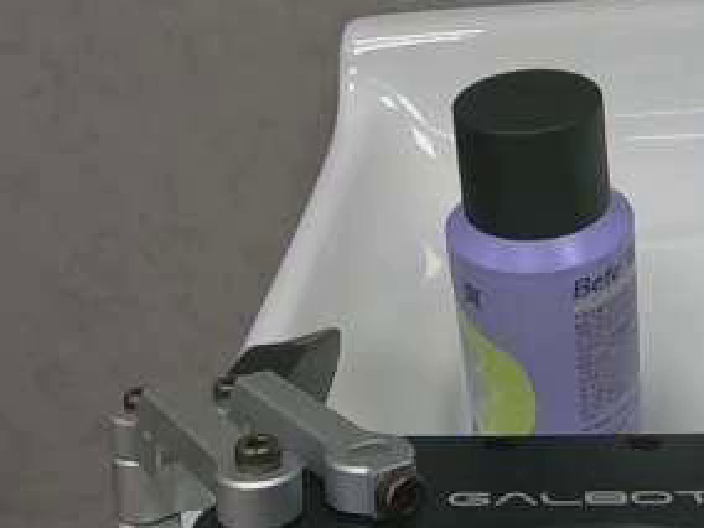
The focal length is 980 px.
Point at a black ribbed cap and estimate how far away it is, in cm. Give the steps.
Position in the image: (531, 125)
Opposite edges: (459, 160), (605, 148)
Size in pixels = sqrt((605 - 459)^2 + (160 - 148)^2) = 146 px
Physical size: about 3.2 cm
Depth = focal length * physical size / size in pixels = 980 * 3.2 / 146 = 21.5 cm
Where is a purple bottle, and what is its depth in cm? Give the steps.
Position in the image: (536, 231)
Opposite edges: (450, 256), (633, 249)
Size in pixels = sqrt((633 - 450)^2 + (256 - 249)^2) = 183 px
Physical size: about 4.1 cm
Depth = focal length * physical size / size in pixels = 980 * 4.1 / 183 = 22.0 cm
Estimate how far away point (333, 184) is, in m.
0.352
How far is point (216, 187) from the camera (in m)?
0.479
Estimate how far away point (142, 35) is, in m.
0.441
